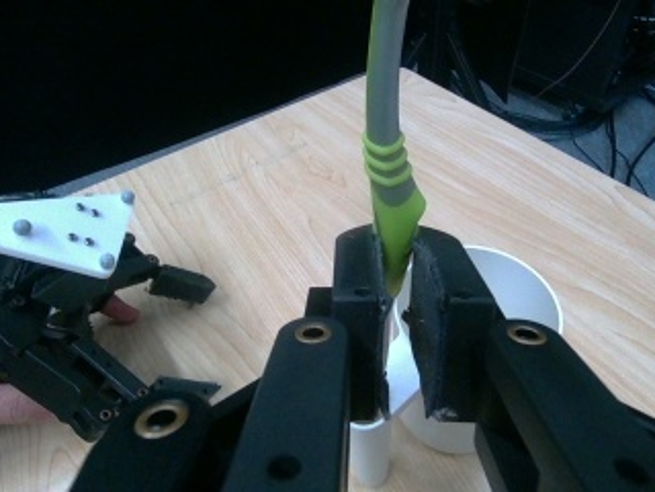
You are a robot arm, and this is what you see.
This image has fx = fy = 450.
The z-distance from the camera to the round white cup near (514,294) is 223 mm.
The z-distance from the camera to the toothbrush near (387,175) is 90 mm.
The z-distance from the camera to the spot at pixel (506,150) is 431 mm.
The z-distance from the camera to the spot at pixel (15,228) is 189 mm.
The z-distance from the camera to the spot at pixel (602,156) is 1331 mm.
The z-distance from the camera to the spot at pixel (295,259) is 362 mm.
